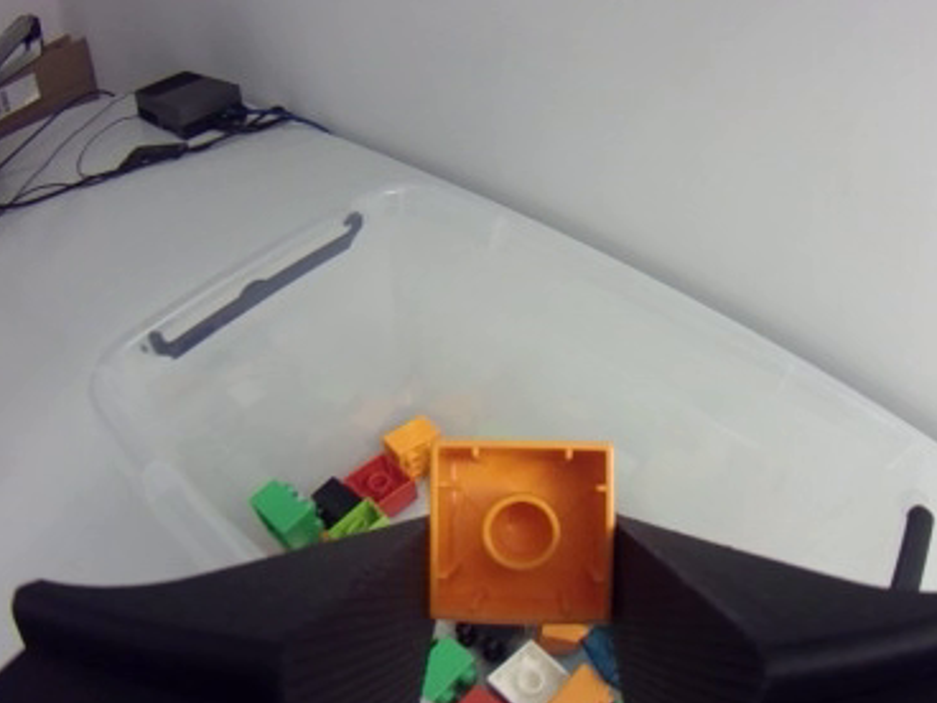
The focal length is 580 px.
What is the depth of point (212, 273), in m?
0.503
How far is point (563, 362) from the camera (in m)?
0.271
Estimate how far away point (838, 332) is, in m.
0.463
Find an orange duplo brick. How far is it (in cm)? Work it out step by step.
Location: (520, 528)
Opposite edges: (521, 441), (521, 622)
Size in the image = 622 - 441 = 181 px
Real size: about 3.1 cm
Depth = focal length * real size / size in the image = 580 * 3.1 / 181 = 9.9 cm
